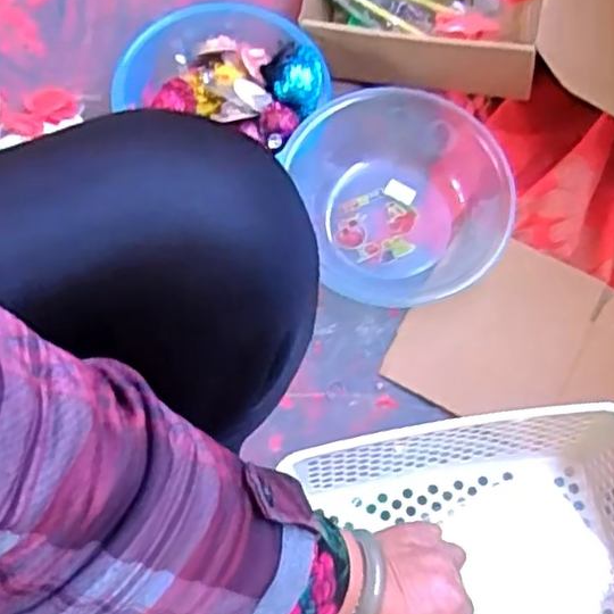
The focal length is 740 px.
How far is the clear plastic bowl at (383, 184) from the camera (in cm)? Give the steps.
Edges: (289, 177), (513, 177)
True size ≈ 23.4 cm
Size in the image = 513 - 289 = 224 px
Distance = focal length * true size / size in the image = 740 * 23.4 / 224 = 77.3 cm
